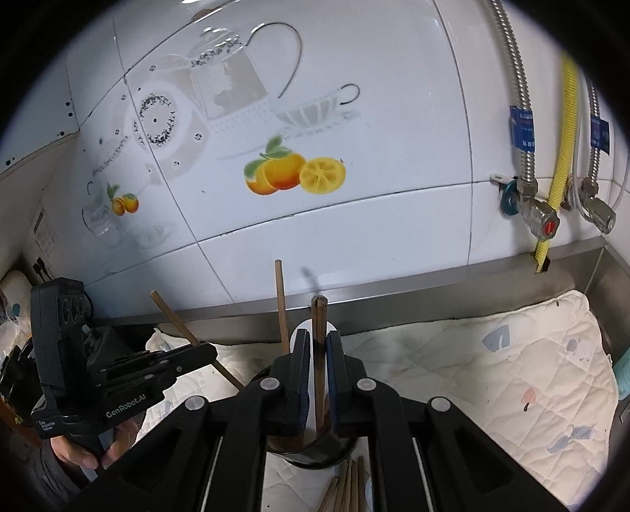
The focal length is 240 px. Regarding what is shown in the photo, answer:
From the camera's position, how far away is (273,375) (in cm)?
8.8

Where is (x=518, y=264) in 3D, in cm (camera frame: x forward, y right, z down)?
(23.5, 26.6, -1.0)

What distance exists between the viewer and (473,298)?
267 mm

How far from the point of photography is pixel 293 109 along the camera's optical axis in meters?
0.182

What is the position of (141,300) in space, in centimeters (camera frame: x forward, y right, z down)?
(37.8, -34.0, 5.6)

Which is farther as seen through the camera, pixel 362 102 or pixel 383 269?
pixel 383 269

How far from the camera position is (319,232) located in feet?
0.858

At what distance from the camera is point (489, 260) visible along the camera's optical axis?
259mm

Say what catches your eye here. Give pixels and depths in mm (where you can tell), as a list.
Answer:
- quilted white cloth (492,374): 237 mm
- dark holder (311,457): 186 mm
- brown chopstick (319,355)

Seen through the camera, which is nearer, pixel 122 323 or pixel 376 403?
pixel 376 403

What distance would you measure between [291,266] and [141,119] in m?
0.265

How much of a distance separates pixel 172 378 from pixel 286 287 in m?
0.192

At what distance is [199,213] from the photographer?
25.7cm

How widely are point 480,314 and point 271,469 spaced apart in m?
0.355

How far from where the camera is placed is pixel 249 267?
0.301 m

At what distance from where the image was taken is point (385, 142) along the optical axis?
19.4cm

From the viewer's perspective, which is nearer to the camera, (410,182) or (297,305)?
(410,182)

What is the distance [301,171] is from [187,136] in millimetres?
130
